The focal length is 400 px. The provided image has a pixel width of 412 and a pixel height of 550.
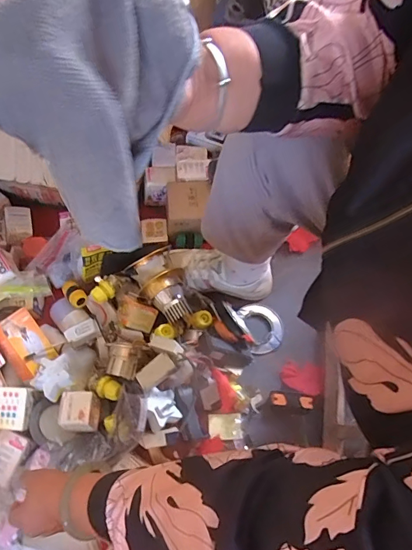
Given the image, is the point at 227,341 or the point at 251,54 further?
the point at 227,341

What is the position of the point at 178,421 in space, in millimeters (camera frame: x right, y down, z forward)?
(-49, 251, 667)

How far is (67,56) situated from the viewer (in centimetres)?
21.7

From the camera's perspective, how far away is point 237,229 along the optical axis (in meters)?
0.57

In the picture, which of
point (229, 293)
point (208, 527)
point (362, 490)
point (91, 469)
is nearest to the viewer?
point (362, 490)

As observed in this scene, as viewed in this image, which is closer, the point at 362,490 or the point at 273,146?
the point at 362,490

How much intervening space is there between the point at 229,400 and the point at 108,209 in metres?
0.49

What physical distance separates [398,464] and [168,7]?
0.29 m

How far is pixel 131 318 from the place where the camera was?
2.290 ft

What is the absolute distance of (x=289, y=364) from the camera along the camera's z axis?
78.9 cm

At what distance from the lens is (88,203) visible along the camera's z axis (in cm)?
29.5

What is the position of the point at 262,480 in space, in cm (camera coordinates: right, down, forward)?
(3.6, 13.9, 27.1)

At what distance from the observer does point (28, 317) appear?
0.68 m

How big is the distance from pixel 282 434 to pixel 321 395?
0.330ft

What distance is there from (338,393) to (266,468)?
509 mm

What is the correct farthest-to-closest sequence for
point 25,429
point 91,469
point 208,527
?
point 25,429 > point 91,469 > point 208,527

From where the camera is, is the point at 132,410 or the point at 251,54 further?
the point at 132,410

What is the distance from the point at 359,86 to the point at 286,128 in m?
0.06

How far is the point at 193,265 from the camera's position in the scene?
76.9cm

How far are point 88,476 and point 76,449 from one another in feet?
0.80

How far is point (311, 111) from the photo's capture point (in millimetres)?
348

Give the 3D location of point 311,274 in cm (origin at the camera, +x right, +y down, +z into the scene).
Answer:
(20.6, 0.4, 86.9)

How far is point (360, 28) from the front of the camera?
1.125 feet
